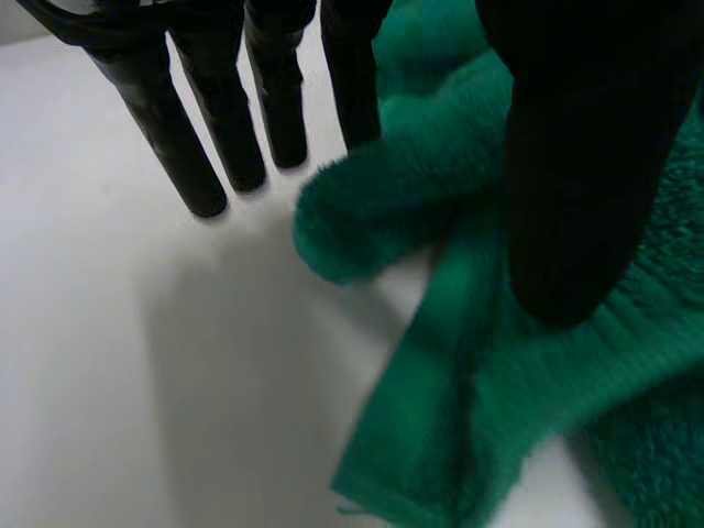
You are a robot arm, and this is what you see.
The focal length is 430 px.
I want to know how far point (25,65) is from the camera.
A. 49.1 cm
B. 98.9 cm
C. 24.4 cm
A.
